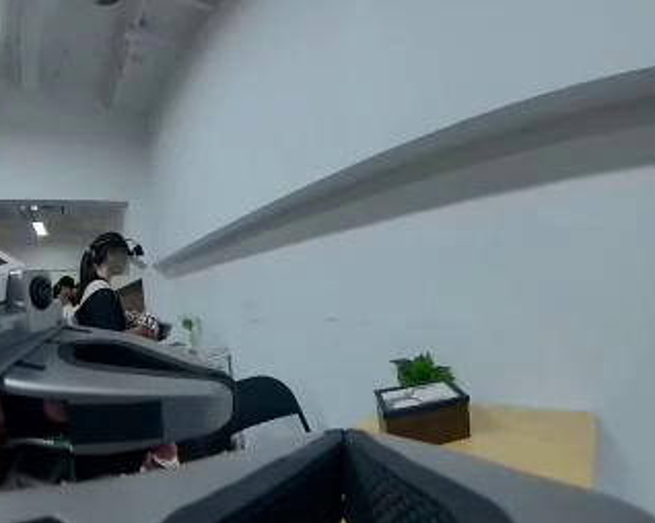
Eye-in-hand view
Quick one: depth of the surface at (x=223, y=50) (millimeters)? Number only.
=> 1694
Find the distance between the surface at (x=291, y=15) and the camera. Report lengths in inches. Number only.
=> 47.4
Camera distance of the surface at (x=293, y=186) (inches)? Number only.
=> 46.1
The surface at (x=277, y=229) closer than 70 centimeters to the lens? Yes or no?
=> No
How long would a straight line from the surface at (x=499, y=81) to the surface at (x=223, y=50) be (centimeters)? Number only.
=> 174.0
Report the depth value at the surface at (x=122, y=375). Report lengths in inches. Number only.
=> 4.6
